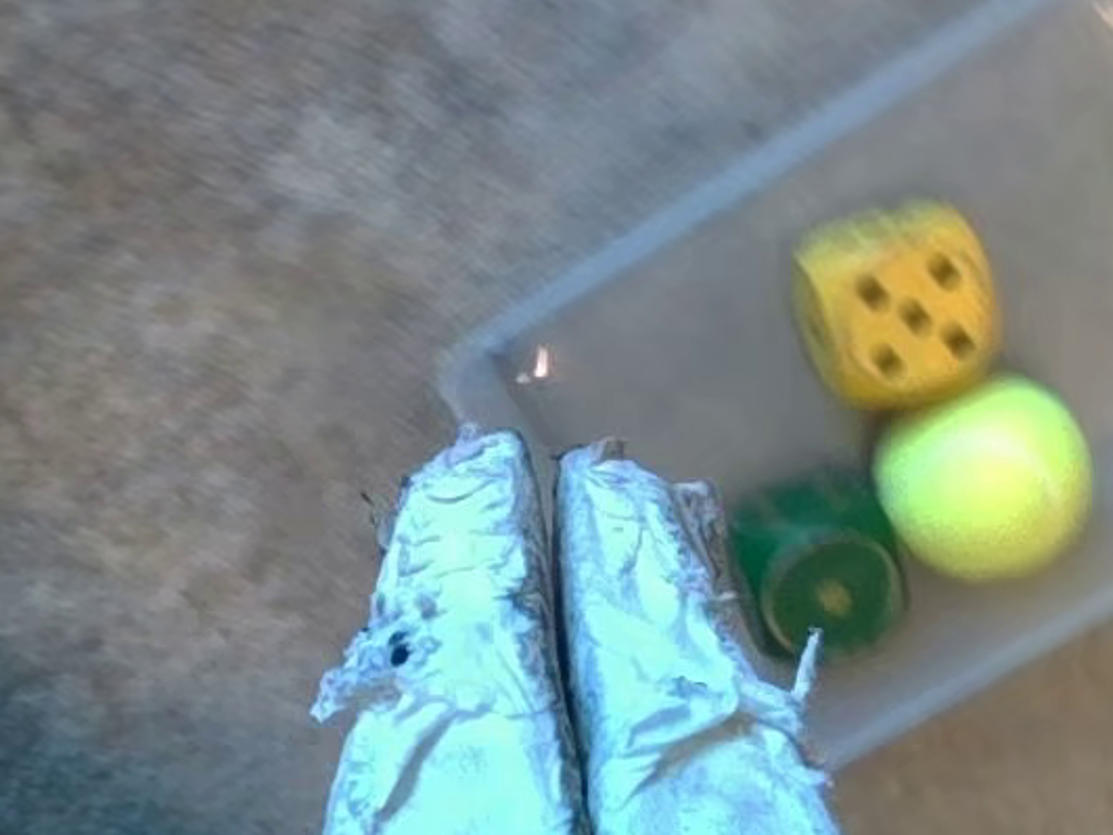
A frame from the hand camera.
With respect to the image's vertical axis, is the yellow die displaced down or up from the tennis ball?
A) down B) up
B
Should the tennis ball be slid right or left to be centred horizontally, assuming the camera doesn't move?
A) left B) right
A
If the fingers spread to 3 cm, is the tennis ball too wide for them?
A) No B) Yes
B
